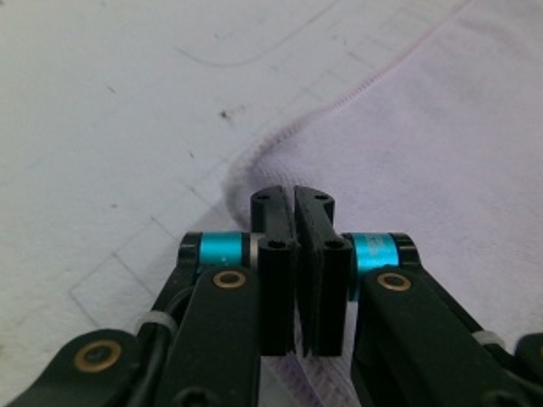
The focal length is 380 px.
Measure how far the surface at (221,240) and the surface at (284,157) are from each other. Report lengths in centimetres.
Close to 8.8 cm.
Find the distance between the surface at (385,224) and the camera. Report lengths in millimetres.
Somewhere near 157 mm.
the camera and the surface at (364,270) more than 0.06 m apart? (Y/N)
Y
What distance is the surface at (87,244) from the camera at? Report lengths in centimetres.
14.0 cm or so.
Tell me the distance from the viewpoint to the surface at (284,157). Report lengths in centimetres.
Estimated at 16.9 cm.
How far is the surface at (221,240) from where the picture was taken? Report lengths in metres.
It's about 0.088 m away.
